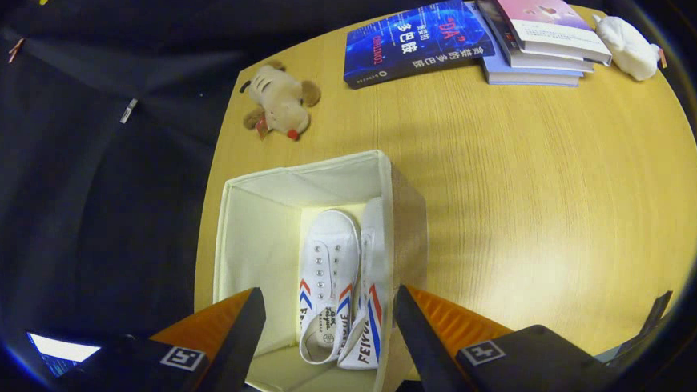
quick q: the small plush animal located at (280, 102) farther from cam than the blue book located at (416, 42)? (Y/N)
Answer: Y
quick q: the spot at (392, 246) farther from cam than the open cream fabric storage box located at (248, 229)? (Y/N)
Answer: N
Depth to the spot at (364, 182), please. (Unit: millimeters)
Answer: 274 mm
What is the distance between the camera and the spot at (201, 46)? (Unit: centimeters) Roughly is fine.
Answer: 59 cm
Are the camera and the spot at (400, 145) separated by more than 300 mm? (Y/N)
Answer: Y
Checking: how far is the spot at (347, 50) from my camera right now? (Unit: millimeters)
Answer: 447 mm
